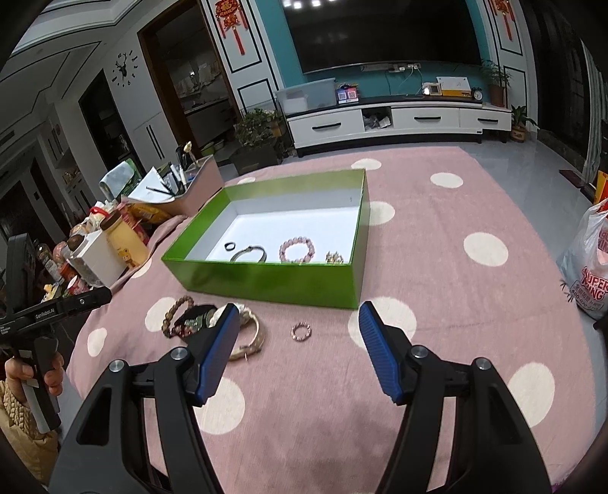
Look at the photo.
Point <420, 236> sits 0.303 meters from the camera.
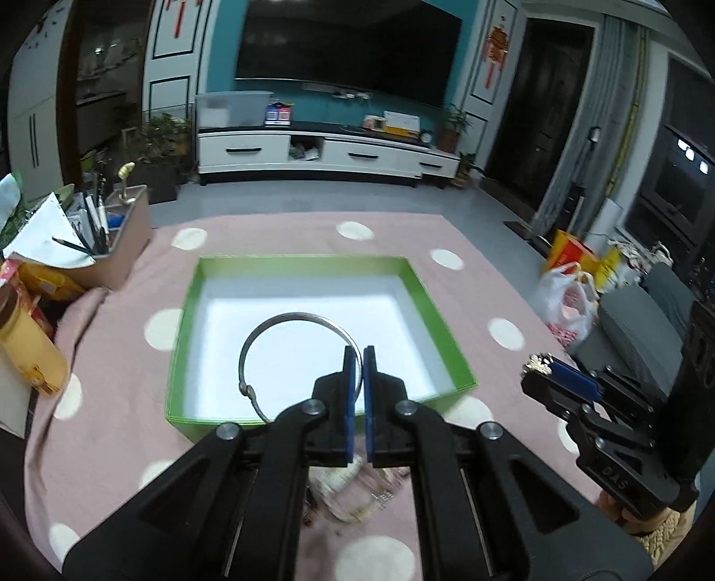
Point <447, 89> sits 1.876 meters from the camera.
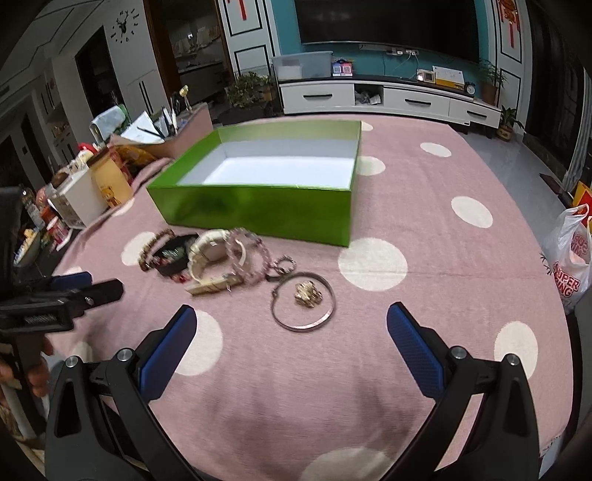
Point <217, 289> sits 0.221 meters from the camera.
